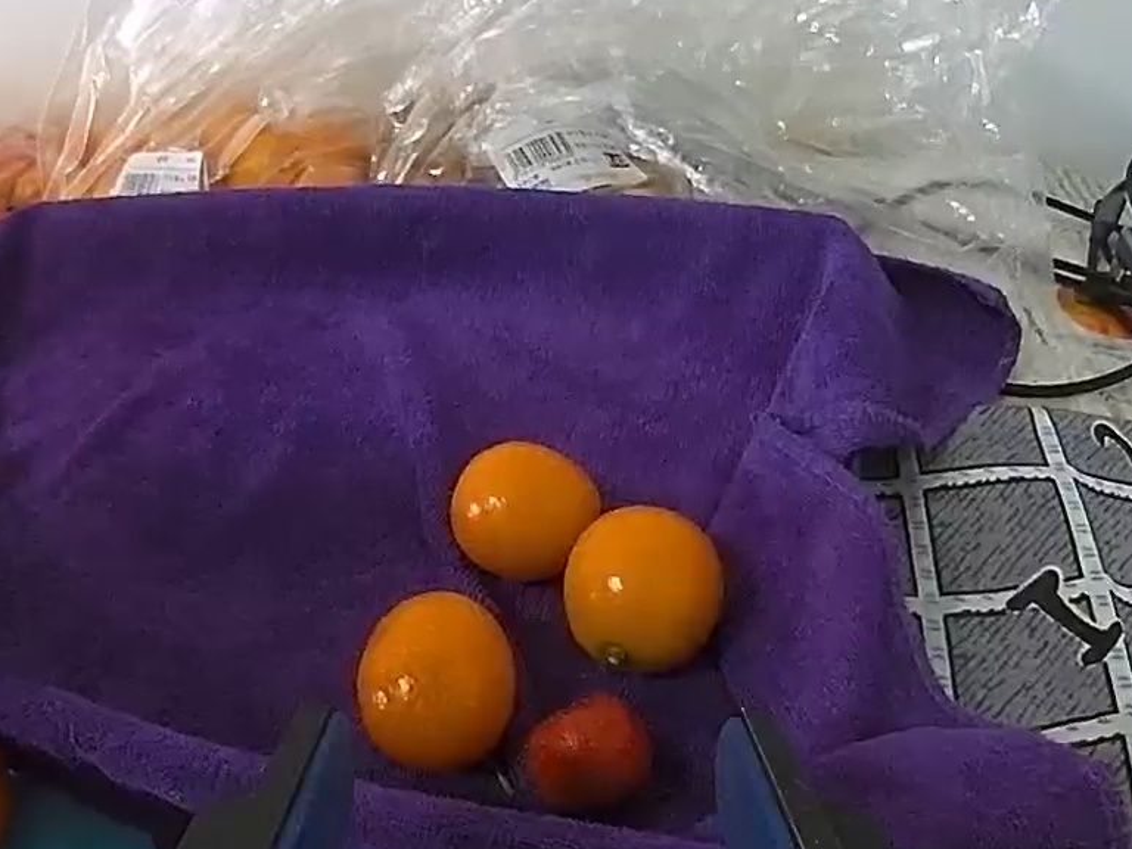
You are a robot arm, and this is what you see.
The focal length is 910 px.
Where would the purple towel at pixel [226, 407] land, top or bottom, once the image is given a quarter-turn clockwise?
top
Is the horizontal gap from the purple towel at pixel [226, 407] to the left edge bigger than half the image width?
no
